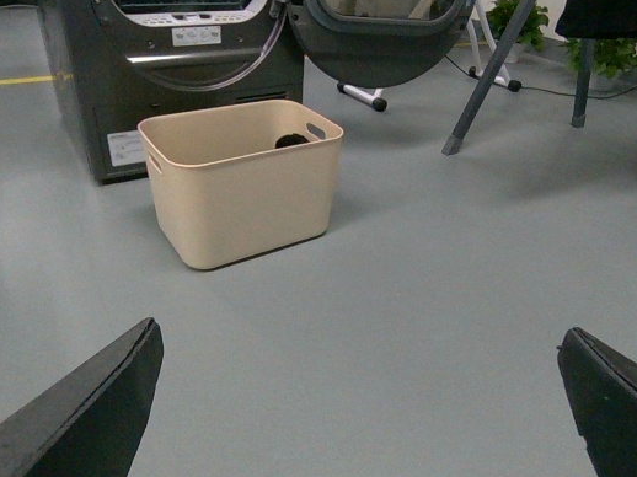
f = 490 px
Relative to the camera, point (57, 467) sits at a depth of 6.5 cm.
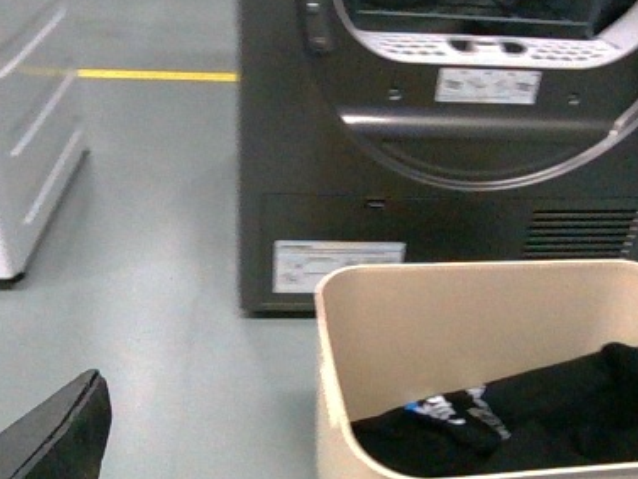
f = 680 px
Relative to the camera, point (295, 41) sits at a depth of 78.4 cm.
